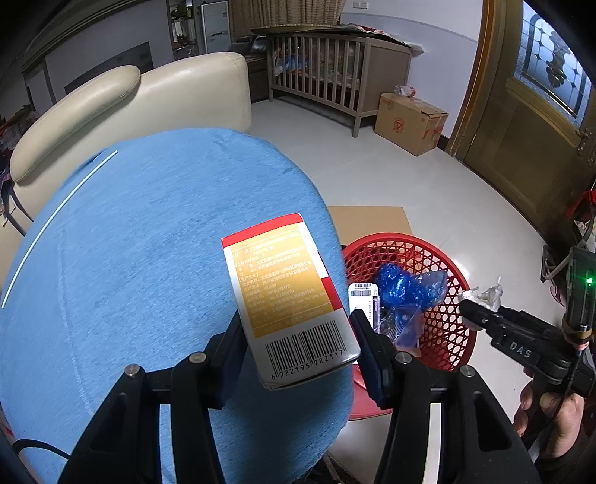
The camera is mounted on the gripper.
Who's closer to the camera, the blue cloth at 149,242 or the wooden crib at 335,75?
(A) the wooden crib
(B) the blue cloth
B

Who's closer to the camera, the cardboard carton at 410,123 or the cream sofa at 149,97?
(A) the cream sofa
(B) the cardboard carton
A

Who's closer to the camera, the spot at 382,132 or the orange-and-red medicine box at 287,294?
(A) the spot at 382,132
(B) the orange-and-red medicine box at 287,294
B

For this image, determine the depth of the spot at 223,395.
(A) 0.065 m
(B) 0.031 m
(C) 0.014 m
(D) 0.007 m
A

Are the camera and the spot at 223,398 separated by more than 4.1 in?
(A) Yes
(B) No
B

